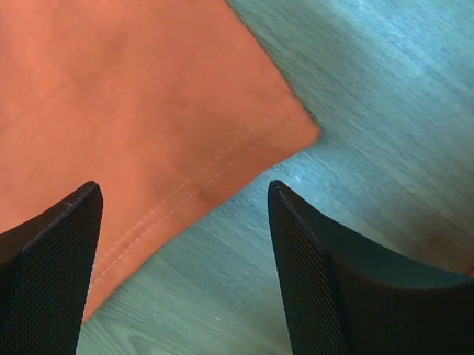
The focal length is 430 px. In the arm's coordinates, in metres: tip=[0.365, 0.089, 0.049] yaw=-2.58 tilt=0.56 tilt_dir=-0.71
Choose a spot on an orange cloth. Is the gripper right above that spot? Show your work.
Orange cloth: pixel (38, 48)
Going straight down, the gripper lands at: (199, 154)
Offset right in the image ≈ -0.067 m
Offset up in the image ≈ 0.043 m
Image right, in the arm's axes = (cos(yaw), sin(yaw)) = (cos(-2.58), sin(-2.58)) = (-0.846, -0.533)
Image up, in the arm's axes = (-sin(yaw), cos(yaw)) = (0.533, -0.846)
Move = offset right * image right + offset up * image up = -0.067 * (-0.846, -0.533) + 0.043 * (0.533, -0.846) = (0.080, -0.001) m
Target = tip + move = (0.365, 0.089) + (0.080, -0.001) = (0.445, 0.088) m
Length of the move = sqrt(0.080^2 + (-0.001)^2) = 0.080 m
Lined up (within 0.02 m)? 0.080 >= 0.02, so no
